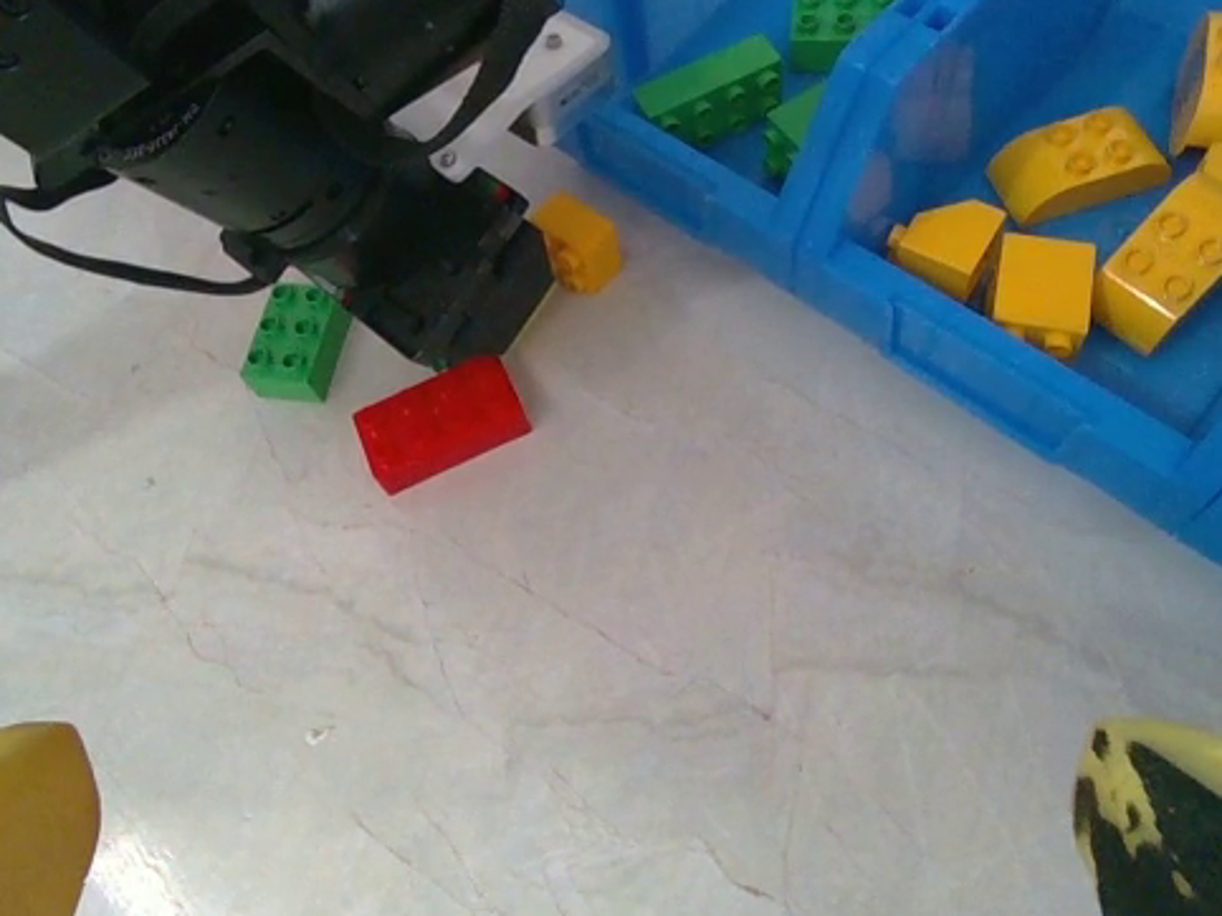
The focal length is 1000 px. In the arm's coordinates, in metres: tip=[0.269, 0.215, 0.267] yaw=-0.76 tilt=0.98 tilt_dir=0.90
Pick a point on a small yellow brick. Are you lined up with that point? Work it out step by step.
Small yellow brick: pixel (583, 239)
Where the gripper would land if lowered vertically: (682, 909)
Gap right in the image ≈ -0.025 m
Gap up in the image ≈ 0.241 m
Image right, in the arm's axes = (cos(yaw), sin(yaw)) = (cos(-0.76), sin(-0.76)) = (0.725, -0.689)
Image up, in the arm's axes = (-sin(yaw), cos(yaw)) = (0.689, 0.725)
Move = gap right × image right + gap up × image up = -0.025 × (0.725, -0.689) + 0.241 × (0.689, 0.725) = (0.148, 0.192) m
New position = tip + move = (0.269, 0.215) + (0.148, 0.192) = (0.417, 0.407) m
Distance to move = √(0.148² + 0.192²) = 0.242 m
Lined up (within 0.02 m)? 0.242 ≥ 0.02, so no
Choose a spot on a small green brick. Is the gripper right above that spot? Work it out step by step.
Small green brick: pixel (302, 335)
Where the gripper would land if lowered vertically: (682, 909)
Gap right in the image ≈ -0.145 m
Gap up in the image ≈ 0.214 m
Image right, in the arm's axes = (cos(yaw), sin(yaw)) = (cos(-0.76), sin(-0.76)) = (0.725, -0.689)
Image up, in the arm's axes = (-sin(yaw), cos(yaw)) = (0.689, 0.725)
Move = gap right × image right + gap up × image up = -0.145 × (0.725, -0.689) + 0.214 × (0.689, 0.725) = (0.042, 0.255) m
New position = tip + move = (0.269, 0.215) + (0.042, 0.255) = (0.311, 0.470) m
Distance to move = √(0.042² + 0.255²) = 0.258 m
Lined up (within 0.02 m)? 0.258 ≥ 0.02, so no
